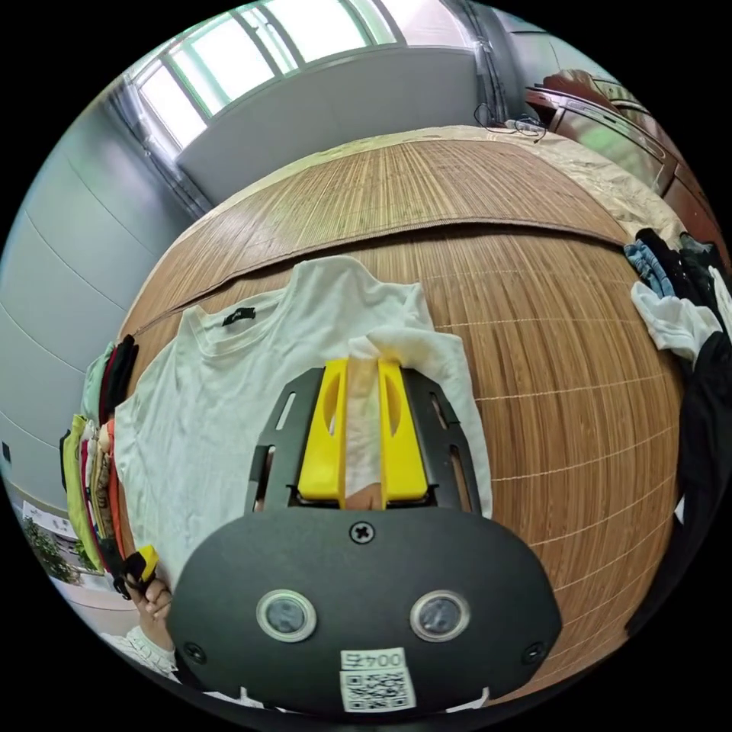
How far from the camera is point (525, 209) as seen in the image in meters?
0.234

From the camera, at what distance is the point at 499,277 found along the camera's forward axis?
209mm

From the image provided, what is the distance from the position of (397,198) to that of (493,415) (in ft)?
1.277

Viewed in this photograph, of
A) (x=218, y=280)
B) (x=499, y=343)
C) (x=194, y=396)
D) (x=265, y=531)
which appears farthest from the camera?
(x=218, y=280)

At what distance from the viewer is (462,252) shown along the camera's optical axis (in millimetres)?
235

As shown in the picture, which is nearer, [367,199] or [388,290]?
[388,290]

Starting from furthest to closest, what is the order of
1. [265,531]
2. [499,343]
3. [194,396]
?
[194,396] → [499,343] → [265,531]

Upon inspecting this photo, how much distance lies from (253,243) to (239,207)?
51.1cm

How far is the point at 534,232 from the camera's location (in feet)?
0.719

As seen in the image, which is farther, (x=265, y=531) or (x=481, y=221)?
(x=481, y=221)

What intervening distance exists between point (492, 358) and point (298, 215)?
0.477 meters

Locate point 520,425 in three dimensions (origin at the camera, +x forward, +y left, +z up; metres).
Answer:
(0.155, -0.135, -0.048)

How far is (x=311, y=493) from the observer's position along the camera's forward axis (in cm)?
5.9

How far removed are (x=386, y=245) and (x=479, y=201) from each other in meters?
0.195

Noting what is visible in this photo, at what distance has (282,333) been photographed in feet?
0.825

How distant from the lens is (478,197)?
26.8cm

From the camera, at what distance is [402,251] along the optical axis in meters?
0.261

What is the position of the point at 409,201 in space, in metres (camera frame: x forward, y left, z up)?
(0.301, -0.075, 0.297)

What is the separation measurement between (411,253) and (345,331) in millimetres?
144

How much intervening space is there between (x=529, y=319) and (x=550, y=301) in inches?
1.78

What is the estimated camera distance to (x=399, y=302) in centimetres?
22.2

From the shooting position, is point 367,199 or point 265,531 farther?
point 367,199

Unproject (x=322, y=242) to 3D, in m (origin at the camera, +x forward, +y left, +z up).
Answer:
(0.306, 0.073, 0.209)
